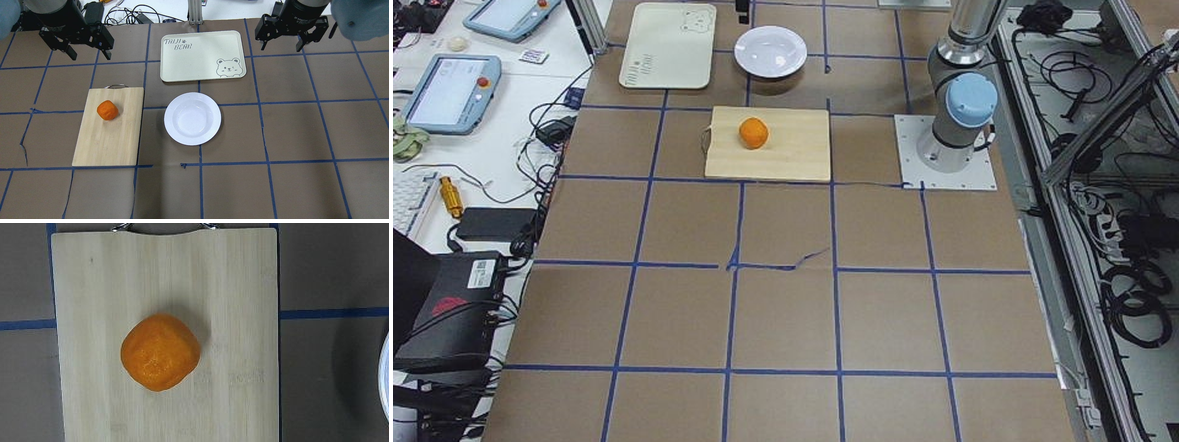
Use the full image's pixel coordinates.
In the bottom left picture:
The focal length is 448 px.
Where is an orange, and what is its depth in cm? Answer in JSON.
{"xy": [161, 353], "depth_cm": 42.5}
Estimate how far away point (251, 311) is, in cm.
48.8
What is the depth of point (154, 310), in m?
0.49
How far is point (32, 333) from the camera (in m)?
0.51
